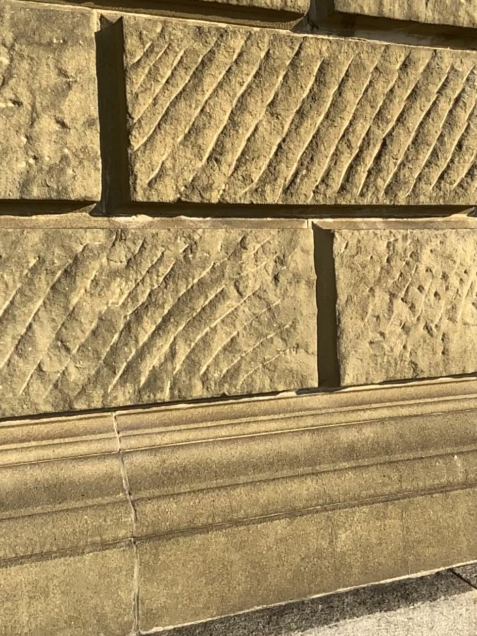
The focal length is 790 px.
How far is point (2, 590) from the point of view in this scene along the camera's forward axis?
1777 mm

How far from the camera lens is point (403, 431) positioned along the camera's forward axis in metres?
2.28

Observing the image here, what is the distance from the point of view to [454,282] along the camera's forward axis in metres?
2.33

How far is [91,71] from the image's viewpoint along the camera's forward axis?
6.12ft

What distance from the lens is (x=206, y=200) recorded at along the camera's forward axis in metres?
2.02

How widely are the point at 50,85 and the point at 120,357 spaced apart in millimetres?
657

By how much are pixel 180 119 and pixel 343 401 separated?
0.91 meters

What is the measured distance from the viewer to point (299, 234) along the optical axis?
2.11 metres

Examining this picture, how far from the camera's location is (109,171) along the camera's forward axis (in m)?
1.99

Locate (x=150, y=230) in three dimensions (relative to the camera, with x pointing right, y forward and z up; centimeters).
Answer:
(-22, 197, 22)

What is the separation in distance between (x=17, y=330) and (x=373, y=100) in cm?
113

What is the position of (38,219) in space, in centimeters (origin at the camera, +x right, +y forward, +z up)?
(-47, 187, 23)

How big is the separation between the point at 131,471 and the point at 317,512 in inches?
19.8

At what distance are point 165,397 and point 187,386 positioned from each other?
64 millimetres

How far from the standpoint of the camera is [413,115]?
221 cm

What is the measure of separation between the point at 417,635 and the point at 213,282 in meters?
1.06

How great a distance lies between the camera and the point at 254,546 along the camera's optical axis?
2.00m

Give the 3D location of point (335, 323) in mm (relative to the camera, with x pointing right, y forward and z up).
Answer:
(272, 2186, -15)
